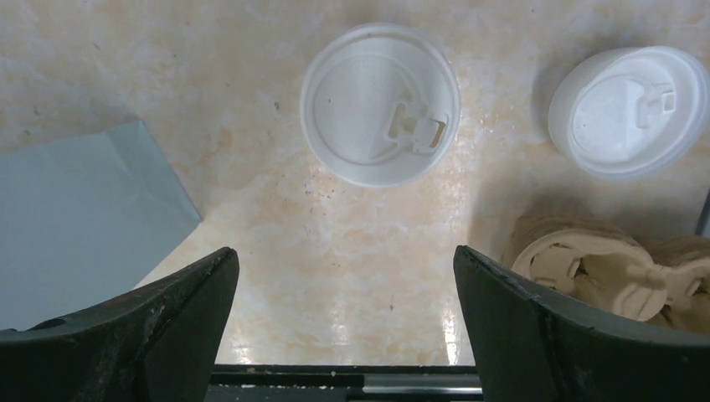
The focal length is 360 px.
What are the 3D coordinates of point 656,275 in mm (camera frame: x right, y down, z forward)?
(237, 56, 281)

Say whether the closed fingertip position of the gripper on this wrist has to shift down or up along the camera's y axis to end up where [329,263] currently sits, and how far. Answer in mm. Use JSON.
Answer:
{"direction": "down", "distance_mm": 41}

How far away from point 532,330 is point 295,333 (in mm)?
366

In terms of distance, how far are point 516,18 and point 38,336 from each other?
32.2cm

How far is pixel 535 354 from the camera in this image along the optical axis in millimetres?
84

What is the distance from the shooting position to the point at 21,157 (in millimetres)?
217

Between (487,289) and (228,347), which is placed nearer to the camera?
(487,289)

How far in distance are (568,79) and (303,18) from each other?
20.9cm

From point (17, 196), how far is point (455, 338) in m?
0.40

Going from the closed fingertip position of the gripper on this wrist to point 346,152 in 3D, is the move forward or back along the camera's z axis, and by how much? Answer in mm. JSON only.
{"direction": "forward", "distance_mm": 57}

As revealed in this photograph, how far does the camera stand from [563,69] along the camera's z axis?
11.27 inches

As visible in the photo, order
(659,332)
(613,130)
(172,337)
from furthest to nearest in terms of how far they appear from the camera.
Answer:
(613,130), (172,337), (659,332)

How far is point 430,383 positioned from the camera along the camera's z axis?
0.43 metres

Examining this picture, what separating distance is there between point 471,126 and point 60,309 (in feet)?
1.04

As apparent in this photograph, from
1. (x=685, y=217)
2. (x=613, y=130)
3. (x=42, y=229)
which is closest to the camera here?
(x=42, y=229)

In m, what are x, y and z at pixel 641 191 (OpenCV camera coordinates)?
(0.258, -0.011, 0.322)

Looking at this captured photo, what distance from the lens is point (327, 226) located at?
1.167 ft

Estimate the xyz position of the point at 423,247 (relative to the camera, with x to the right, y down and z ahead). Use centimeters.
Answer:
(6.7, 4.3, 35.9)

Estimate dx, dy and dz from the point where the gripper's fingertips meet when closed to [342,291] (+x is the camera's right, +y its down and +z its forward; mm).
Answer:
(-9, 74, 237)

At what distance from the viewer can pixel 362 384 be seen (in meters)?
0.44

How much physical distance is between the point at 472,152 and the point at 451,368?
26.0cm

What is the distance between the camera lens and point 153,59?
302 mm

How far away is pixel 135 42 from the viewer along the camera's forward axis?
29.8 cm

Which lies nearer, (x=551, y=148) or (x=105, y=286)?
(x=105, y=286)

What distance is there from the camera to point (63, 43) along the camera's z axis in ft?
0.99

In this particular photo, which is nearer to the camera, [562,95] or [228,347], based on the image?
[562,95]

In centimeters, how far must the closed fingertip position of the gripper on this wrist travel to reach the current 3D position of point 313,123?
8.5
